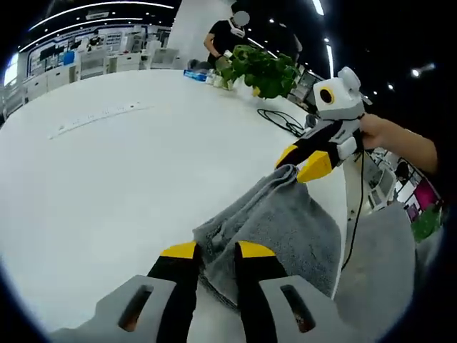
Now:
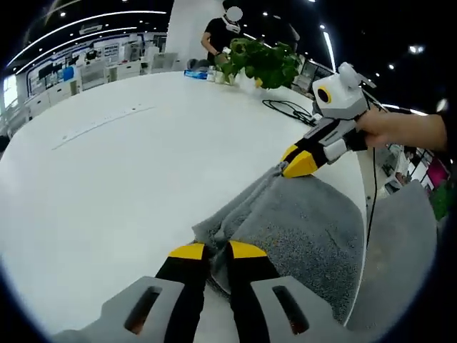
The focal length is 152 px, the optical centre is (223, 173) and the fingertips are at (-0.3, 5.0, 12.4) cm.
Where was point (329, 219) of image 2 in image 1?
[313, 233]
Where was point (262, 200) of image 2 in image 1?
[259, 208]
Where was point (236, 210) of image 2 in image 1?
[237, 215]
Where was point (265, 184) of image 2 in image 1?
[263, 192]
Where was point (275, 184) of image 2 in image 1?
[271, 193]
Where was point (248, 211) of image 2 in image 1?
[245, 218]
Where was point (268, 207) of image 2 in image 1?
[264, 215]
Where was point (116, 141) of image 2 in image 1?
[115, 139]
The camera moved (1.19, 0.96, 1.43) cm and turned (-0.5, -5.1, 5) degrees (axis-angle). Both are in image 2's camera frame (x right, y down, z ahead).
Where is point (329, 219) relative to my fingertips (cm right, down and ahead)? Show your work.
Match in image 1: (313, 233)
Lens distortion: too large to triangulate
Estimated depth ≈ 13.2 cm
Right of the camera ≈ 11.7 cm
Down from the camera ≈ 5.1 cm
From the fingertips = (right, down, depth) − fingertips = (11.7, 5.1, 13.2) − (-0.3, 5.0, 12.4) = (12.0, 0.1, 0.8) cm
Between the fingers? no
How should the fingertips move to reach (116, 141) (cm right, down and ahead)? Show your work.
Match in image 1: (115, 139)
Lens distortion: too large to triangulate
Estimated depth ≈ 22.0 cm
Right of the camera ≈ -19.3 cm
Down from the camera ≈ -5.9 cm
From the fingertips = (right, down, depth) − fingertips = (-19.3, -5.9, 22.0) − (-0.3, 5.0, 12.4) = (-19.0, -10.9, 9.6) cm
Between the fingers? no
